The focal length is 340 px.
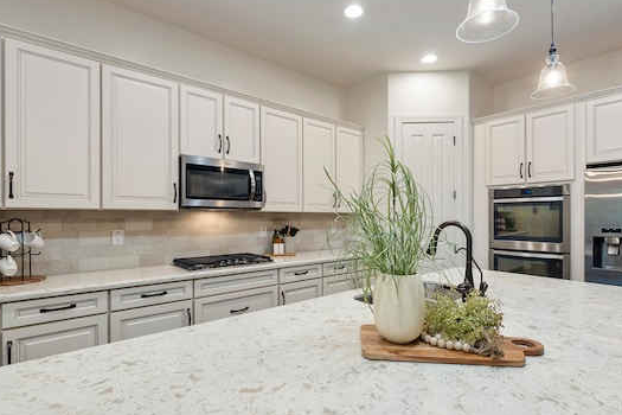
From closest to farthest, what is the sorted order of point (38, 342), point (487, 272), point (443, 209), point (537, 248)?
point (38, 342), point (487, 272), point (537, 248), point (443, 209)

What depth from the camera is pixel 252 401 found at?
0.69 m

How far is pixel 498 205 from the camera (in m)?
3.40

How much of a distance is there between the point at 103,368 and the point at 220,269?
5.45 ft

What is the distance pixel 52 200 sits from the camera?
211cm

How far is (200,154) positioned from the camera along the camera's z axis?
2.75 metres

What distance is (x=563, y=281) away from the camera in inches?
74.6

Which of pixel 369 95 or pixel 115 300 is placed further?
pixel 369 95

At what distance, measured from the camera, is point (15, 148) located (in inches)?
78.8

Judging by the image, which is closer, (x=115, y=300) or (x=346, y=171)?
(x=115, y=300)

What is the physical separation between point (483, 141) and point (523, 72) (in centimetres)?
94

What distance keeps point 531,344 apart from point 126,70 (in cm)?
276

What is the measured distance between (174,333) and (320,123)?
2855mm

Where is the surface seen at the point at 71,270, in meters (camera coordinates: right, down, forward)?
(-1.65, 0.44, 2.40)

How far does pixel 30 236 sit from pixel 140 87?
1201mm

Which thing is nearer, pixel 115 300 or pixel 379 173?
pixel 115 300

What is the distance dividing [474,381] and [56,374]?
0.99 meters

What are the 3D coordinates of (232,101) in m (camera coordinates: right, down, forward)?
(-0.66, -0.90, 2.94)

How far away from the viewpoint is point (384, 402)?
2.23ft

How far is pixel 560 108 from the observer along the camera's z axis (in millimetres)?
3024

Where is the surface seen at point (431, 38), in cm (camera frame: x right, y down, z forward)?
(110, -152, 308)

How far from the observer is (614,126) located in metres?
2.73

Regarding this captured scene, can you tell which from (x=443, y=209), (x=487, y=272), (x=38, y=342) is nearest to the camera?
(x=38, y=342)
